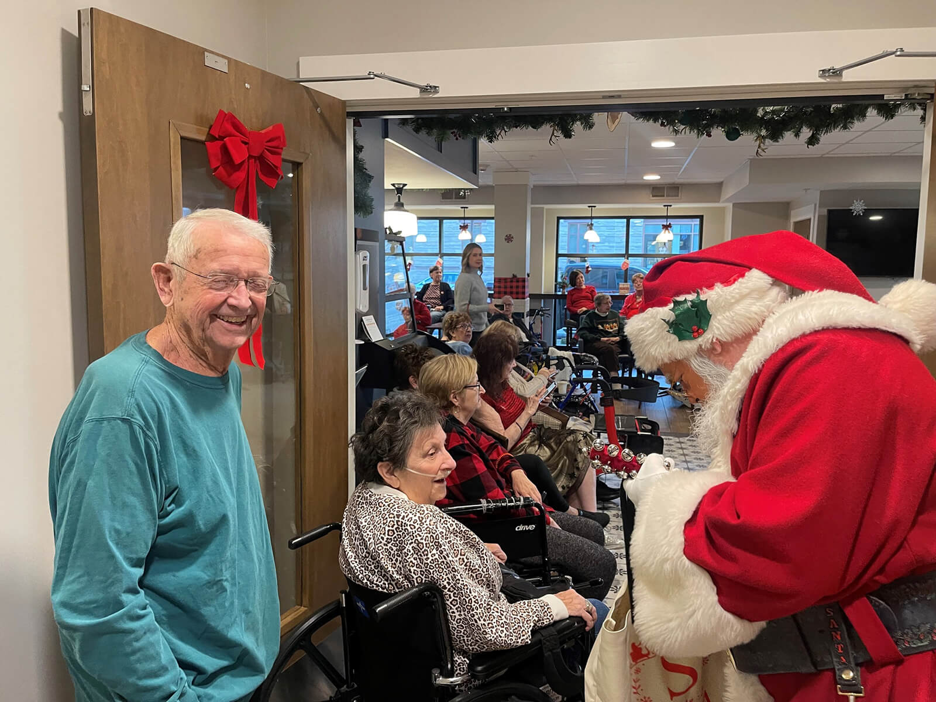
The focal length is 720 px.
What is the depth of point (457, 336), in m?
5.234
